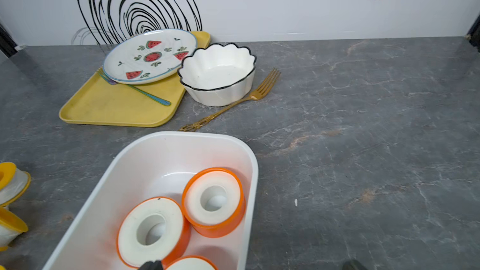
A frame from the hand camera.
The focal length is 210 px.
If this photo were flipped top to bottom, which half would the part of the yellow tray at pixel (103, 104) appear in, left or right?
Left
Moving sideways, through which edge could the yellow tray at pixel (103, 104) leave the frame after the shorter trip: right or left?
Left
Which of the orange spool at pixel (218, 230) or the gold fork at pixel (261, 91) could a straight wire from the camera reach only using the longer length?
The gold fork
